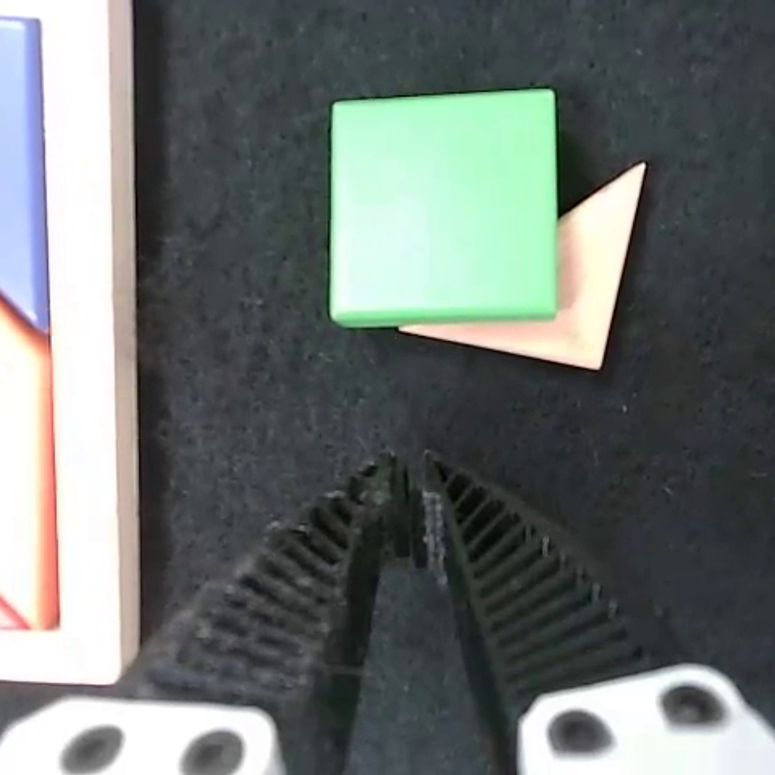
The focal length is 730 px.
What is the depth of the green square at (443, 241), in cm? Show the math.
True size ≈ 3.4 cm
Endpoints: (443, 96), (443, 322)
Apparent size = 322 - 96 = 226 px
Depth = focal length · true size / apparent size = 730 · 3.4 / 226 = 11.0 cm
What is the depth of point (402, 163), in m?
0.11
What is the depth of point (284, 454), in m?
0.13
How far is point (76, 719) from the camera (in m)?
0.07
